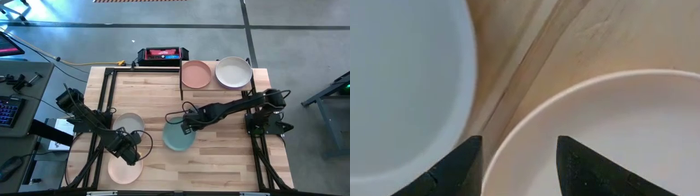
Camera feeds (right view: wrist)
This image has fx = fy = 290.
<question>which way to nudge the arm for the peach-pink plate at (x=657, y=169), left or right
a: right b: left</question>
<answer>a</answer>
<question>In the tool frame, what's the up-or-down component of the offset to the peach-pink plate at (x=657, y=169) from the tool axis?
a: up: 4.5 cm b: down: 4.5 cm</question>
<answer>b</answer>
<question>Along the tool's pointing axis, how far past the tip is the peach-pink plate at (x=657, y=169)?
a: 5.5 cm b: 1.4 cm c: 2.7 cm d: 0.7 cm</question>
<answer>a</answer>
